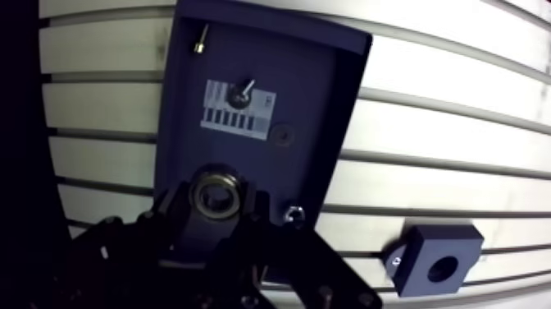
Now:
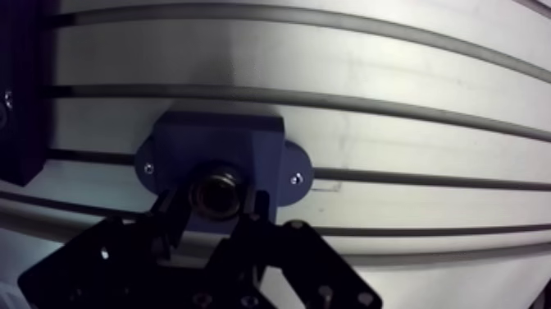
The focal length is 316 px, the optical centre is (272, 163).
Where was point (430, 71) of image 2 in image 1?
[540, 193]
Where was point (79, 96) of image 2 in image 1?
[349, 212]
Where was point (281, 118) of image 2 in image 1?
[474, 226]
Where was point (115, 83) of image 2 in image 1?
[385, 206]
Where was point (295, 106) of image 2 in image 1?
[480, 218]
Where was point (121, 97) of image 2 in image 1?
[386, 215]
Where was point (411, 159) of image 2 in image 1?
[520, 239]
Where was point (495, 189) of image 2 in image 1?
out of view
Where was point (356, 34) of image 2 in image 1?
[516, 178]
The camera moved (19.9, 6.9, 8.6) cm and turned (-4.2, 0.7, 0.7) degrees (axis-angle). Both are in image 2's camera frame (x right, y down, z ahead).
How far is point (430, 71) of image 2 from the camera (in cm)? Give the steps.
In image 1: (540, 193)
Lens distortion: too large to triangulate
Depth by eye ~ 17.8 cm
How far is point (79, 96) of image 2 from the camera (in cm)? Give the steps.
In image 1: (349, 212)
Lens distortion: too large to triangulate
Depth by eye ~ 18.6 cm
